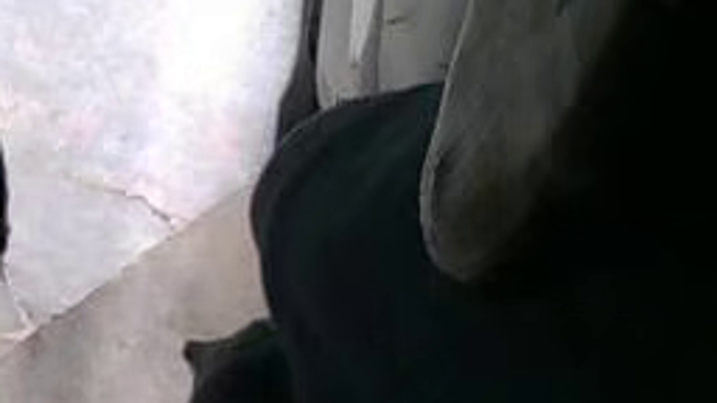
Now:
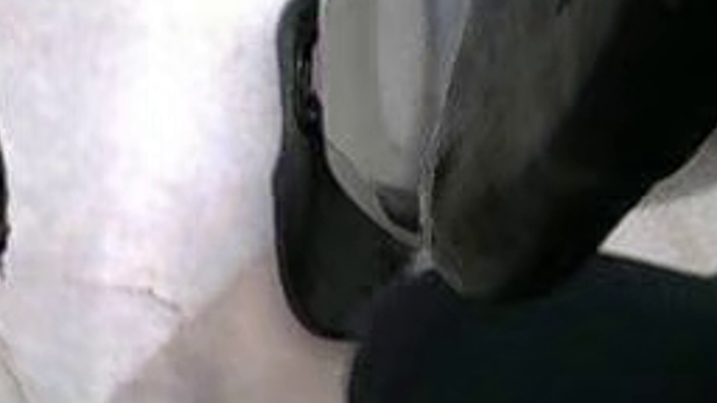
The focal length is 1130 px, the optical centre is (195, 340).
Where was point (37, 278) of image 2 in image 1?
[36, 169]
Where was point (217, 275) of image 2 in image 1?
[210, 192]
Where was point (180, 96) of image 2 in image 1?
[202, 10]
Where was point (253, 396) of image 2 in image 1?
[227, 314]
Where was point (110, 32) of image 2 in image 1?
out of view
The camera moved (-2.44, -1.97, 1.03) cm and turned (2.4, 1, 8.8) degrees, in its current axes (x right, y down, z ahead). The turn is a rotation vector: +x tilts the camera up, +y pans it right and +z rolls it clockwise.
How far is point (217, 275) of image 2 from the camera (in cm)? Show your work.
Same point in image 1: (210, 192)
Lens distortion: small
Without the rotation = (210, 192) rotated by (-2.4, -1, -8.8) degrees = (171, 241)
Parallax in x = 171 − 217 = -46 px
Pixels from centre = 171 − 195 = -24 px
Depth = (focal length × move right − pixels from centre × move ahead) ÷ parallax = (1130 × (-2.44) − (-24) × 1.03) ÷ (-46) = (-2757.2 − (-24.72)) ÷ (-46) = -2732.48 ÷ (-46) = 59.4 cm
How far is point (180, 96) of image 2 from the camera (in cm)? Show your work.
Same point in image 1: (202, 10)
Lens distortion: small
Without the rotation = (202, 10) rotated by (-2.4, -1, -8.8) degrees = (136, 65)
Parallax in x = 136 − 180 = -44 px
Pixels from centre = 136 − 195 = -59 px
Depth = (focal length × move right − pixels from centre × move ahead) ÷ parallax = (1130 × (-2.44) − (-59) × 1.03) ÷ (-44) = (-2757.2 − (-60.77)) ÷ (-44) = -2696.43 ÷ (-44) = 61.3 cm
